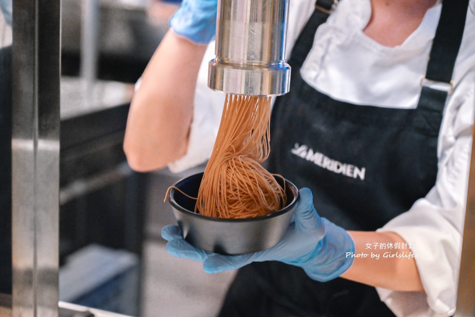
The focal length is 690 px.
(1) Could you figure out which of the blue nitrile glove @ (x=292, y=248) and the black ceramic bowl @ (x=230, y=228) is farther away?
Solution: The blue nitrile glove.
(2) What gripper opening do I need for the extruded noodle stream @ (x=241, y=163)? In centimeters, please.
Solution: 8 cm.
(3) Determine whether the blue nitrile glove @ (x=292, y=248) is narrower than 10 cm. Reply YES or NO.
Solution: YES.
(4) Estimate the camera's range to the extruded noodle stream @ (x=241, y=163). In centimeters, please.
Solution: 70 cm.
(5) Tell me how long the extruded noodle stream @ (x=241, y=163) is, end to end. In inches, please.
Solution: 5 in.
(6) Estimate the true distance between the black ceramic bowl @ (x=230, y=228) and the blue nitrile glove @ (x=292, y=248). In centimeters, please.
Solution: 21 cm.
